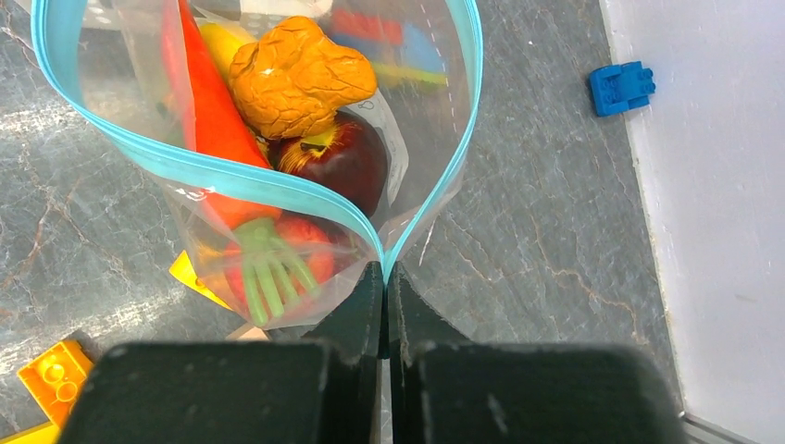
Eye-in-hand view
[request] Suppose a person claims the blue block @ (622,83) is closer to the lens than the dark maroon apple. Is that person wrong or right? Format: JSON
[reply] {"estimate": "wrong"}
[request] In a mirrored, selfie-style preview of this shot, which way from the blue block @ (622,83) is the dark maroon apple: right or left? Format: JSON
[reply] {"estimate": "right"}
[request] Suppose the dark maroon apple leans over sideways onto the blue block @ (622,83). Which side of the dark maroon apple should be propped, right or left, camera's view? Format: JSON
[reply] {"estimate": "right"}
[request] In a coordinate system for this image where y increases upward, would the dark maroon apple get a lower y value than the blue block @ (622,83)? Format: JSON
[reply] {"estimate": "yes"}
